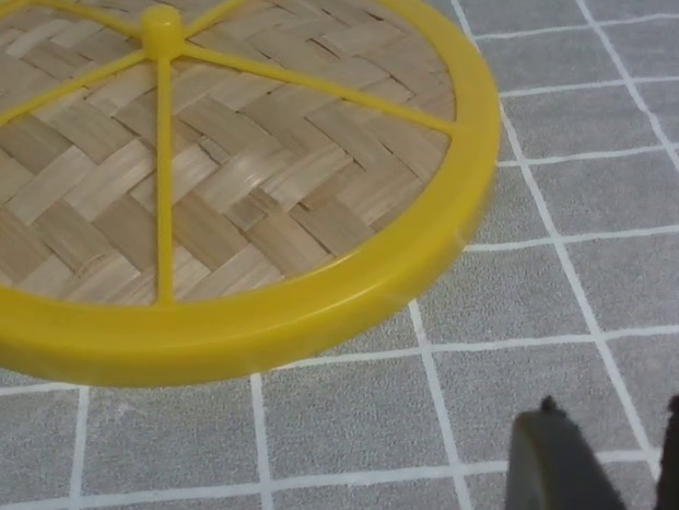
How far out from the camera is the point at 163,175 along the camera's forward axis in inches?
12.16

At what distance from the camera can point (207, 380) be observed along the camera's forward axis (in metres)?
0.278

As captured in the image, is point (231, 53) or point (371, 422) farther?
point (231, 53)

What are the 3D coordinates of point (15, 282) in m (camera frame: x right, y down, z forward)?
(-0.094, 0.008, 0.280)

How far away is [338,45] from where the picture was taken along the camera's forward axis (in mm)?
361

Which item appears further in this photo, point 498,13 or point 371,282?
point 498,13

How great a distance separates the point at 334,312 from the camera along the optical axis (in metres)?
0.278

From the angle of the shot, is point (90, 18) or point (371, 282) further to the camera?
point (90, 18)

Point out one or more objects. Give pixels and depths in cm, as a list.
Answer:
- lid [165,161]: 31.4 cm

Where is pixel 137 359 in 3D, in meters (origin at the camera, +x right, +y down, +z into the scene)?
(-0.056, 0.029, 0.269)

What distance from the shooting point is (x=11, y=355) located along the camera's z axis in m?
0.276

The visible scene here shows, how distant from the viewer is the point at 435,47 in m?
0.360

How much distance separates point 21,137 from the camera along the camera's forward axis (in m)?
0.324

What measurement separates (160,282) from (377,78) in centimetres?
11.5

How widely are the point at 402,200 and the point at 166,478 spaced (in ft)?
0.358

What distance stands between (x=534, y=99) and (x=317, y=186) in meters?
0.110

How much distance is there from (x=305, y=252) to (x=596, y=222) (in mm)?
99

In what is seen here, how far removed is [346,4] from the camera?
38.1cm
